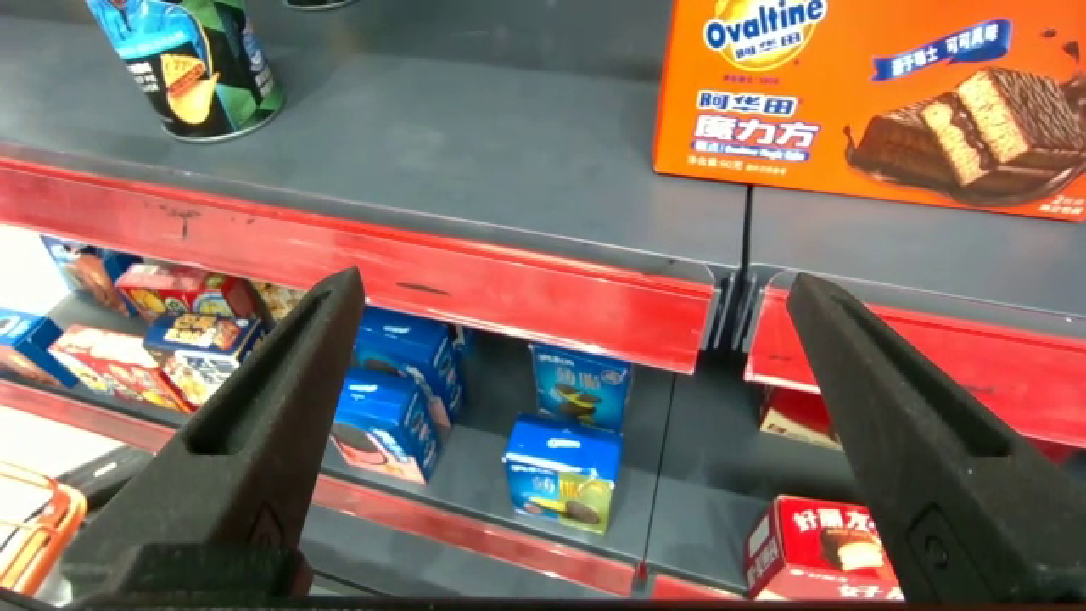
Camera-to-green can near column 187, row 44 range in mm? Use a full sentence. The depth of the green can near column 187, row 44 is 266 mm.
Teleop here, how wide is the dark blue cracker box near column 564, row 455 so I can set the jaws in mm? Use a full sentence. The real-world width of the dark blue cracker box near column 564, row 455 is close to 97 mm.
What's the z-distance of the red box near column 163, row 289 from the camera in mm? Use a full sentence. The camera is separated from the red box near column 163, row 289 by 649 mm.
